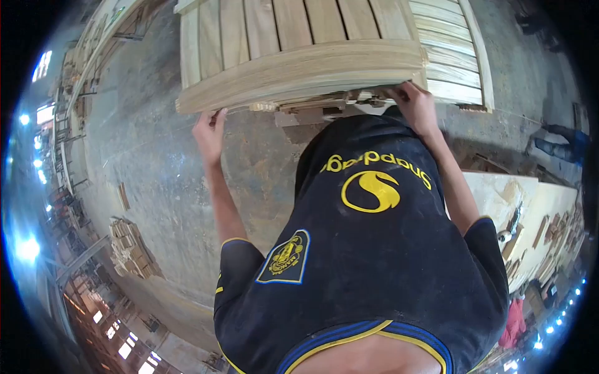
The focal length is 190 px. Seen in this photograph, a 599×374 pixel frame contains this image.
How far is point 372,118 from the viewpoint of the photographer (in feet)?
1.24

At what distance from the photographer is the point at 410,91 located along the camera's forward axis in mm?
292

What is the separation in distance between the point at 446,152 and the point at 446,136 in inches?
48.51

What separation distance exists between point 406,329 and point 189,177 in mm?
2063

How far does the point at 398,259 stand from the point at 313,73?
26.0 cm

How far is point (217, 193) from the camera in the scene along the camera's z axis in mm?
408

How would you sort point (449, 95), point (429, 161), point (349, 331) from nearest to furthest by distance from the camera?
1. point (349, 331)
2. point (429, 161)
3. point (449, 95)

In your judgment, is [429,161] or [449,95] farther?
[449,95]

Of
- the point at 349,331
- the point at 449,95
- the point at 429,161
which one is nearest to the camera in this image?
the point at 349,331

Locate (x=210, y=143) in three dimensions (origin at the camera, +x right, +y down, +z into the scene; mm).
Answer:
(-211, -105, 391)

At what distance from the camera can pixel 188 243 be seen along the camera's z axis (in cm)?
208.5

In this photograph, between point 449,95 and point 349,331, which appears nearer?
point 349,331

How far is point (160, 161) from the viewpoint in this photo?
5.706 ft

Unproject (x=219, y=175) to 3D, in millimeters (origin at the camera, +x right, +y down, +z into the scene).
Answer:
(-195, -33, 415)

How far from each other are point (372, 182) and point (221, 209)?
0.33 m

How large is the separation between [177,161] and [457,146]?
2.65 metres

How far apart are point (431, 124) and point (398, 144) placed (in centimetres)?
9.4

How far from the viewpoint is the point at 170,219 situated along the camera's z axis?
6.547 ft

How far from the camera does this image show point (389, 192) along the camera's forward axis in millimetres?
216

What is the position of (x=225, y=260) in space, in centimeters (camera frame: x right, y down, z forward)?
(-14.1, 12.7, 30.6)

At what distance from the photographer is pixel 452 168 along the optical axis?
295 millimetres

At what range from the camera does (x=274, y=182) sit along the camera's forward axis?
1555mm
